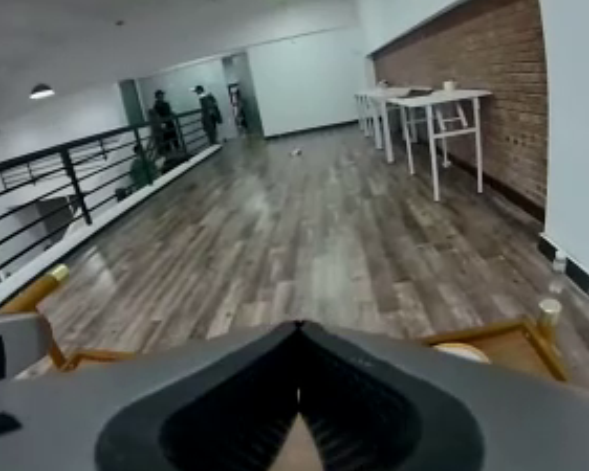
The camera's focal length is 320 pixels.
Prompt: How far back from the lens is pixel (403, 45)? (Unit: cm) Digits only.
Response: 344.1

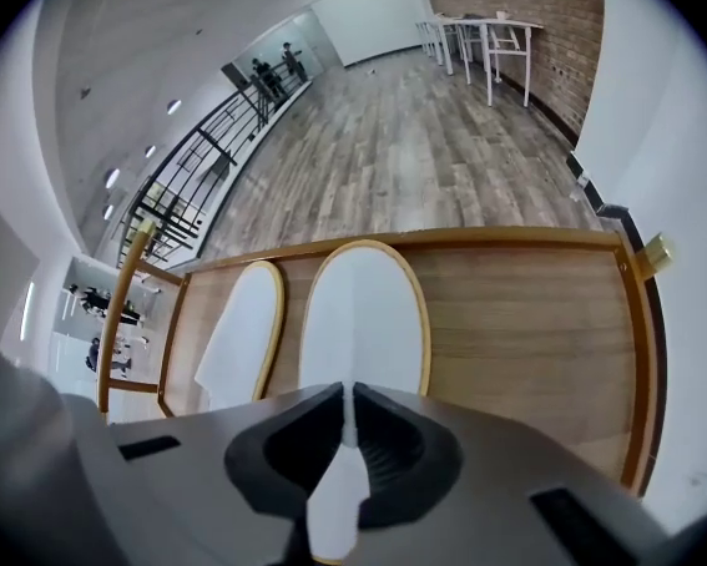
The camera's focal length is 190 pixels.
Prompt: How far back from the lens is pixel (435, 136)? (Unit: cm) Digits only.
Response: 114.6

